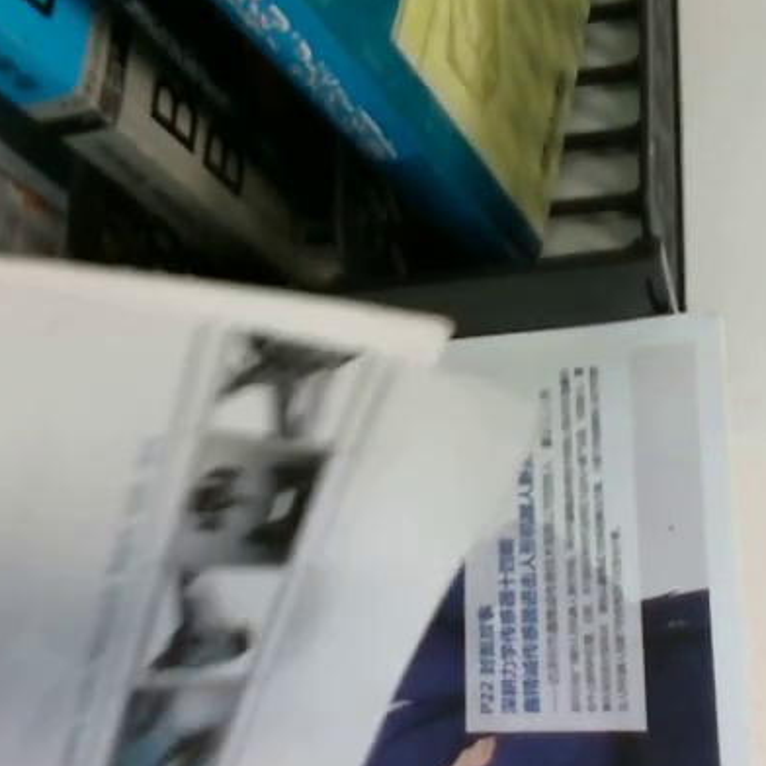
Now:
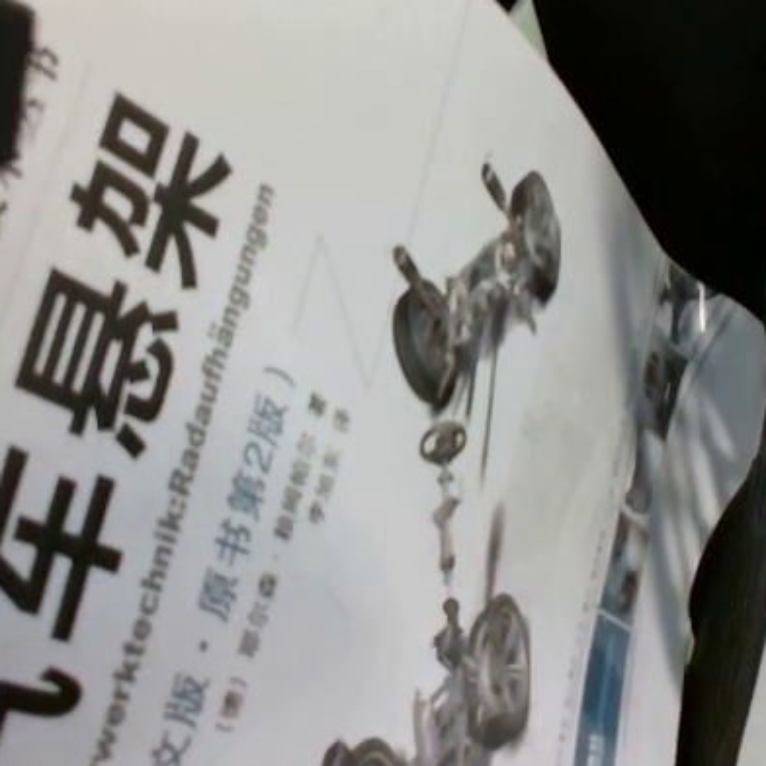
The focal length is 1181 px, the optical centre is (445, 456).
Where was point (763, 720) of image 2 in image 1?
out of view
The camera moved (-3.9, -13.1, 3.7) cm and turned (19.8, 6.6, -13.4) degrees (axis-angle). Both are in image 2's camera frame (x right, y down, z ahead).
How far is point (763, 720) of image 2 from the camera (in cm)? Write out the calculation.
Same point in image 1: out of view, so can't triangulate
Depth ~ 44.9 cm
